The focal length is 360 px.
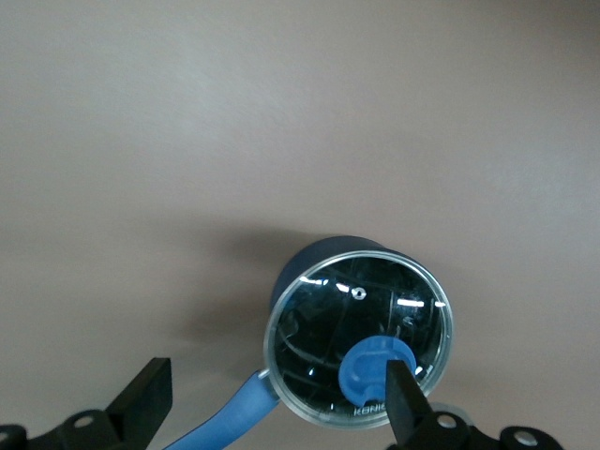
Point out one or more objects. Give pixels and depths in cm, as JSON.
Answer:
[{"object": "knob", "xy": [369, 366], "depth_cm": 27.4}, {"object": "handle", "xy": [230, 422], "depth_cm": 32.0}]

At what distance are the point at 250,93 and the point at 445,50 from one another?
204 mm

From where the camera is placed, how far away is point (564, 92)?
39.3cm

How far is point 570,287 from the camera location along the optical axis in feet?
1.448

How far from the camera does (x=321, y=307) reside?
0.311m

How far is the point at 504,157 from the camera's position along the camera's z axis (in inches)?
15.71

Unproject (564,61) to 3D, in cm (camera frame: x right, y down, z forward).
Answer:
(28.1, -18.0, 38.6)

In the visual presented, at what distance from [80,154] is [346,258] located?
27.1cm

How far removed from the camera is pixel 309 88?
1.181ft

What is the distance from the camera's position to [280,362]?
0.318 meters

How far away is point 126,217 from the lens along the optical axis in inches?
14.23

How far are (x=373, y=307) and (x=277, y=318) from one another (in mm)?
83

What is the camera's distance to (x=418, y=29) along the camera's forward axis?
36.2cm

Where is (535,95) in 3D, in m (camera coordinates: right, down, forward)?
(0.252, -0.145, 0.390)

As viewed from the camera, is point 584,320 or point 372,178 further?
point 584,320

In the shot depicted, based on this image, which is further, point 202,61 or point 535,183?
point 535,183

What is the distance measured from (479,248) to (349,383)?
23.9 cm
